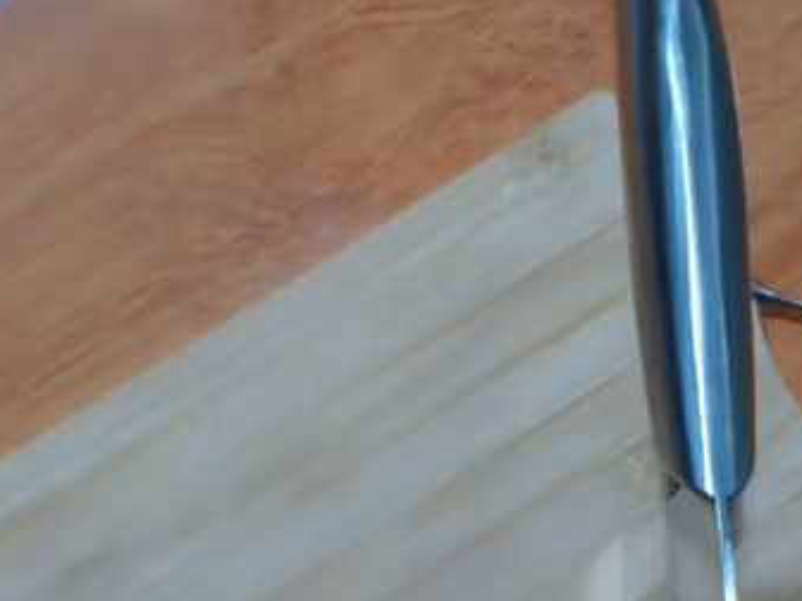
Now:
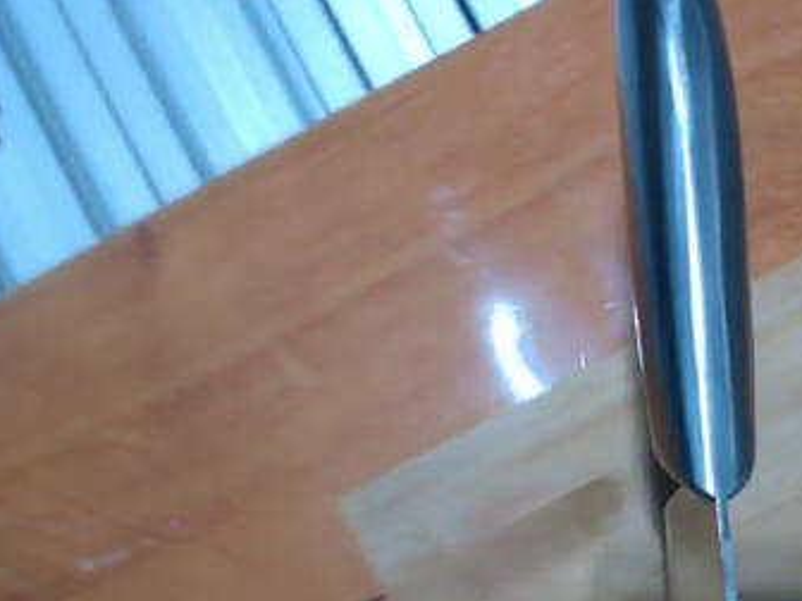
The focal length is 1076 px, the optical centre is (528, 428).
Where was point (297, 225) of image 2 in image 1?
out of view
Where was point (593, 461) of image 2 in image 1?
out of view
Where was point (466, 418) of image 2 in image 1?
out of view
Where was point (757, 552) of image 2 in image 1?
out of view
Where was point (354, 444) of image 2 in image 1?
out of view
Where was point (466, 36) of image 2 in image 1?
out of view
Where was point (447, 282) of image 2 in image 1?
out of view
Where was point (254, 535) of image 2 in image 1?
out of view
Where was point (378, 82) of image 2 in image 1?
out of view
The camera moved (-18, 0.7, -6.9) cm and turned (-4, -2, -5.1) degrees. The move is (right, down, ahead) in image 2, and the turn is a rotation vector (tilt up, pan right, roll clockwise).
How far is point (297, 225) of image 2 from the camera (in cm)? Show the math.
Same point in image 1: out of view, so can't triangulate
Depth ≈ 40.7 cm
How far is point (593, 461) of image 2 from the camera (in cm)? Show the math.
Same point in image 1: out of view, so can't triangulate
Depth ≈ 38.0 cm
